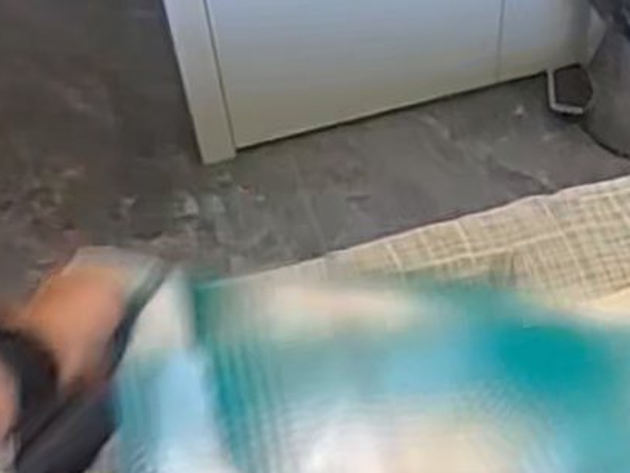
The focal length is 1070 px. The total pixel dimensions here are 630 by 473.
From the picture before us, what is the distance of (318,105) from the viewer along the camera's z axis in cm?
161.4

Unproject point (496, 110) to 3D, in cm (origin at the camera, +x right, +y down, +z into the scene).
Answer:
(27.6, -19.2, 160.7)

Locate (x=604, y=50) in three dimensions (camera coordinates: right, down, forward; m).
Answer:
(0.379, -0.244, 1.371)

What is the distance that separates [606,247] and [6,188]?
0.99m

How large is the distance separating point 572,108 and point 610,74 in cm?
12.1

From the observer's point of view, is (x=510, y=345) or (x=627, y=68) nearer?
(x=510, y=345)

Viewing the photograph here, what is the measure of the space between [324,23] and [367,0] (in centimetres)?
8.6

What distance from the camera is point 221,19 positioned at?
1.63 metres

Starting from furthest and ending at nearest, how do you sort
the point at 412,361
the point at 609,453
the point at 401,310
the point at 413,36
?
the point at 413,36 > the point at 401,310 > the point at 412,361 > the point at 609,453

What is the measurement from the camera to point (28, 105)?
170.7 cm

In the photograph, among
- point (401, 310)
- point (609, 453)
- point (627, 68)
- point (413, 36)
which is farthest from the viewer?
point (413, 36)

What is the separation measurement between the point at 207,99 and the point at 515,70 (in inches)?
17.99

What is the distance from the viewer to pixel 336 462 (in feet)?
1.42

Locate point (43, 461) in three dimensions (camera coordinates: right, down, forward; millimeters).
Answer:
(-138, 114, 566)

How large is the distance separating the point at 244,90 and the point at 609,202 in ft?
2.86

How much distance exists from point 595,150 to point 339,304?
40.63 inches

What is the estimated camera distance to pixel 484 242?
881 millimetres

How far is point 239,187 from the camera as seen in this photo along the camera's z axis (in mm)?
1533

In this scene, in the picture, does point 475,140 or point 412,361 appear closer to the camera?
point 412,361

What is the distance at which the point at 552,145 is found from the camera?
155.7 cm

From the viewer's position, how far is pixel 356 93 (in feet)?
5.27

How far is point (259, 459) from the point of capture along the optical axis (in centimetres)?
44.8

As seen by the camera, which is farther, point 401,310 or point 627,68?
point 627,68
